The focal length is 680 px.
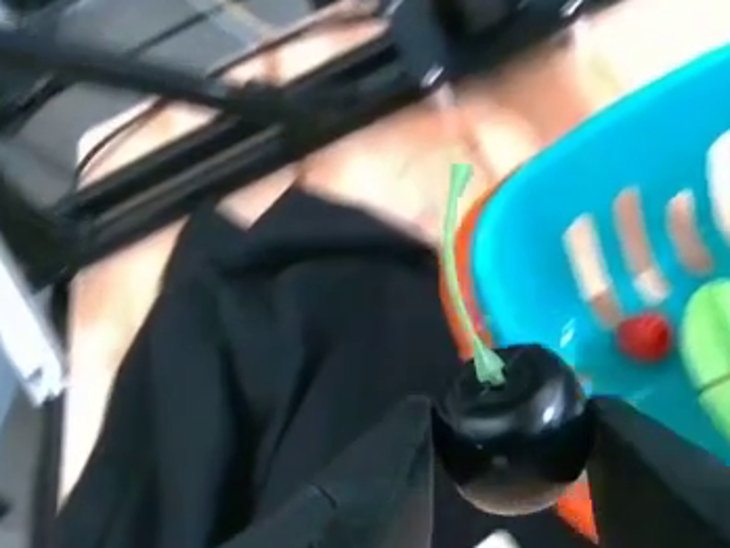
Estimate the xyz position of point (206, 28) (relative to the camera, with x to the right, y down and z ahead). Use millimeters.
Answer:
(-606, -957, 2814)

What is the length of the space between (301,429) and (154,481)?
3.30 inches

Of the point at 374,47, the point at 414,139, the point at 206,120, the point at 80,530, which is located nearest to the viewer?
the point at 80,530

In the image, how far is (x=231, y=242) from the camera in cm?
40.3

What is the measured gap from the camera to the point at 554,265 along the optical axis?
0.311 metres

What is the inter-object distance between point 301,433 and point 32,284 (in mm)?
302

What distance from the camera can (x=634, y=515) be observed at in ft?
0.254

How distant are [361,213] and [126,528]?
0.687 ft

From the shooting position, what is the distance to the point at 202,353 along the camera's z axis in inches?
14.82

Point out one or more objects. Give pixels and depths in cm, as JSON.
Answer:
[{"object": "green stem", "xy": [489, 368], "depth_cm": 9.9}, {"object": "black cloth", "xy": [221, 357], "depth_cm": 37.2}]

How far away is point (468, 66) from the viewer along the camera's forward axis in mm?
475

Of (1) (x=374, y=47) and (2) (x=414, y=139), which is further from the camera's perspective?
(1) (x=374, y=47)

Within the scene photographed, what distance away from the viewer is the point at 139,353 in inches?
16.68

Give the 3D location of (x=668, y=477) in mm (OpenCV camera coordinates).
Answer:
(34, 23, 71)

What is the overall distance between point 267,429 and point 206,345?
6.2cm

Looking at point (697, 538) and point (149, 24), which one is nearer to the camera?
point (697, 538)

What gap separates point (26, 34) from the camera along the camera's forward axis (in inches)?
16.83

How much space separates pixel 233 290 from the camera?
0.391 metres
